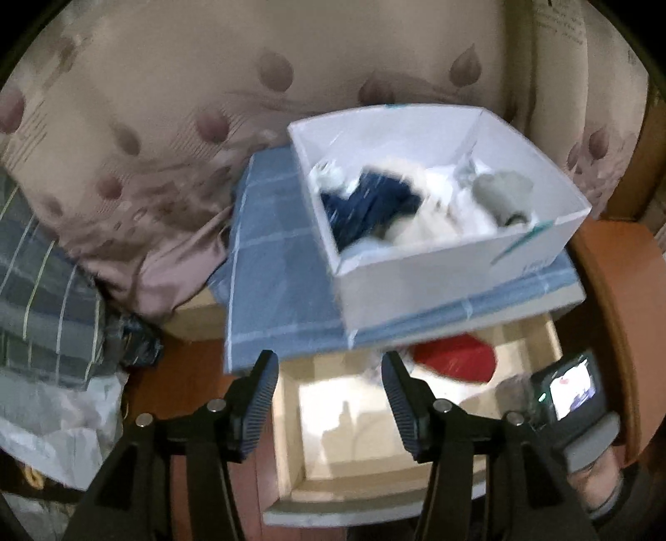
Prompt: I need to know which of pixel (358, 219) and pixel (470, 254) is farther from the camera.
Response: Pixel (358, 219)

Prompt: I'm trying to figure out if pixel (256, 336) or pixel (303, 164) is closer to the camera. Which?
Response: Pixel (303, 164)

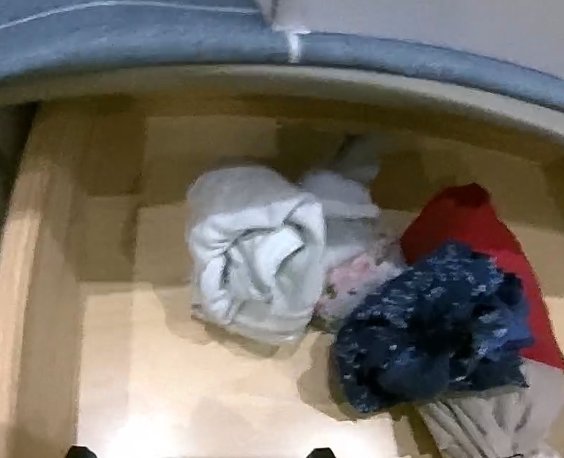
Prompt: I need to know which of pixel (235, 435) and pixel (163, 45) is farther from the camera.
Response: Pixel (235, 435)

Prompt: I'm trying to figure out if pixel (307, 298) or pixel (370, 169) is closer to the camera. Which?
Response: Pixel (307, 298)

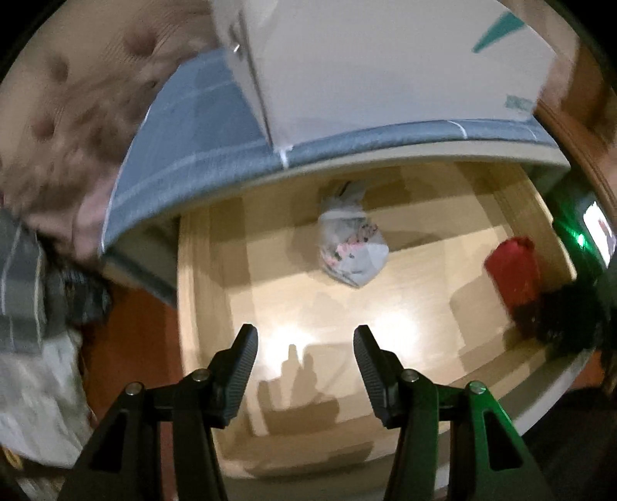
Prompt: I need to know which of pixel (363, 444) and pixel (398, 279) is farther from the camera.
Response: Pixel (398, 279)

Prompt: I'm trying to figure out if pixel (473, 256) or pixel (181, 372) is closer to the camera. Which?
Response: Pixel (473, 256)

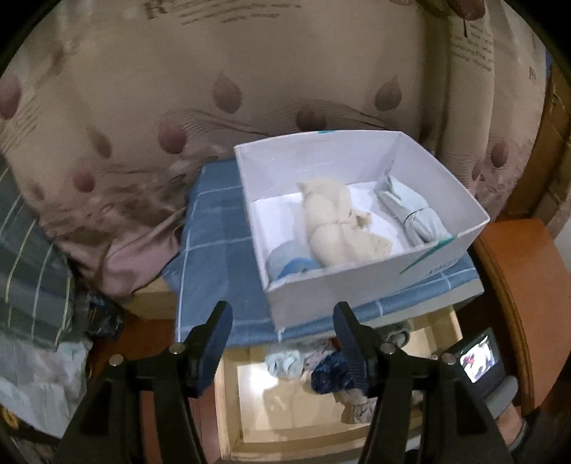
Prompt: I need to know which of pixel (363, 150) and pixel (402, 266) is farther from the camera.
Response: Pixel (363, 150)

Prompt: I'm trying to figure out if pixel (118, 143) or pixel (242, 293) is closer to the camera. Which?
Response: Pixel (242, 293)

